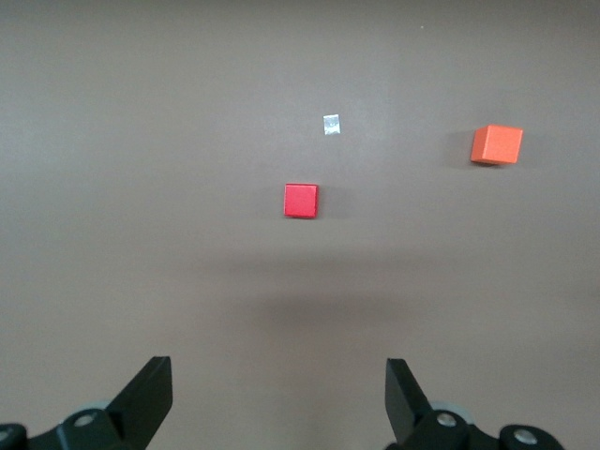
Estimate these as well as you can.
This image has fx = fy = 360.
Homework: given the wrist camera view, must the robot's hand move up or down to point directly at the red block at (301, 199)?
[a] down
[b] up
b
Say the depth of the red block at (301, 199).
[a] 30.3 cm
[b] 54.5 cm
b
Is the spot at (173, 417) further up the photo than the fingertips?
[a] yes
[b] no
b
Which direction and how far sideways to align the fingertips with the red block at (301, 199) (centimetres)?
0.7 cm to the right
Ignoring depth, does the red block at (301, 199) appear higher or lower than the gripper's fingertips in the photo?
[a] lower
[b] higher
b
